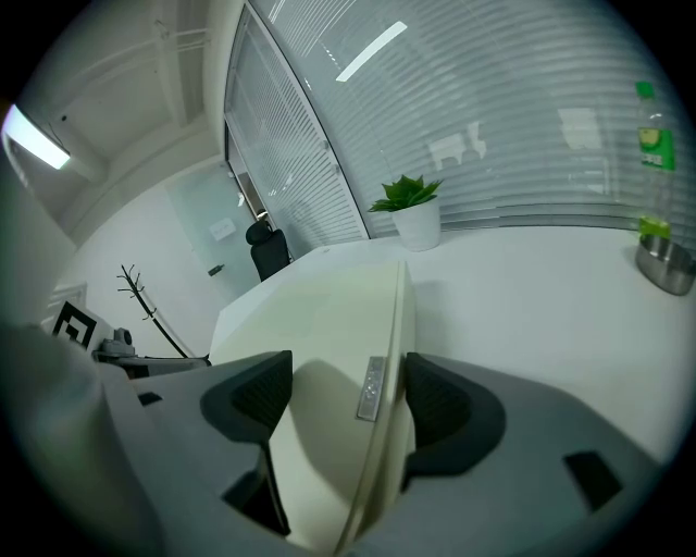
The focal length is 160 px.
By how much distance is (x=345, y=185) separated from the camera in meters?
0.555

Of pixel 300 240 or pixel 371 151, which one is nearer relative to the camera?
pixel 371 151

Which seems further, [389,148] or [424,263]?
[389,148]

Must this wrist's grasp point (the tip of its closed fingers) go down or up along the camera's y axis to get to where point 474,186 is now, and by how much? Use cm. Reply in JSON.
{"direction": "up", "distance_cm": 24.8}

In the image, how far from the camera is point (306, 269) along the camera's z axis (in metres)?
0.630

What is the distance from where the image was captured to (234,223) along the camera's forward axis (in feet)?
5.866

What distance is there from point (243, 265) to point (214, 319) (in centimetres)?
79.3

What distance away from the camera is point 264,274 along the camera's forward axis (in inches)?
46.17

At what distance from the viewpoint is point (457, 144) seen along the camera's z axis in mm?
261

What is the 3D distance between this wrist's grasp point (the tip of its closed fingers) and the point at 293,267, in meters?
0.721

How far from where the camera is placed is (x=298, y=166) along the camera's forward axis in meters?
0.706

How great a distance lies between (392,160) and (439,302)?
0.402 meters

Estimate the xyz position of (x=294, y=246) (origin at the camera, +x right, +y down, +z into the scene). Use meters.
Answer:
(-0.466, -0.232, 1.331)

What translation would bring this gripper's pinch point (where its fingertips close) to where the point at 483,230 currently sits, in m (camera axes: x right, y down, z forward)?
(0.298, -0.149, 0.187)

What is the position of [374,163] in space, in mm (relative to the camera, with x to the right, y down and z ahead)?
(76, -334, 440)

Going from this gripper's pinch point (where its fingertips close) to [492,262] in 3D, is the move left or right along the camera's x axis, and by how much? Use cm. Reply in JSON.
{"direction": "right", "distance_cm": 23.5}

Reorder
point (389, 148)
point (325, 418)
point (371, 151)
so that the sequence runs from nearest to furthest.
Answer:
point (325, 418)
point (389, 148)
point (371, 151)

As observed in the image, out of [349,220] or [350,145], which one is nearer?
[350,145]

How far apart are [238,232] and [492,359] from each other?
7.831ft

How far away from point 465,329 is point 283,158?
3.410 feet

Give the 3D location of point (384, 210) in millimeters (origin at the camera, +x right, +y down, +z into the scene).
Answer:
(70, -128, 315)

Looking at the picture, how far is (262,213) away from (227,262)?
2.548ft

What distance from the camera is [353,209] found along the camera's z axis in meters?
0.596

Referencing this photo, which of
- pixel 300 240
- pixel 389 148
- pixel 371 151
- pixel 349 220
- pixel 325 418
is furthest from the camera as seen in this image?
pixel 300 240

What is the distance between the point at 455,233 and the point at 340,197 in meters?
0.456

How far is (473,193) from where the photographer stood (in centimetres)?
29.8

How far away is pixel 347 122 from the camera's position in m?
0.404
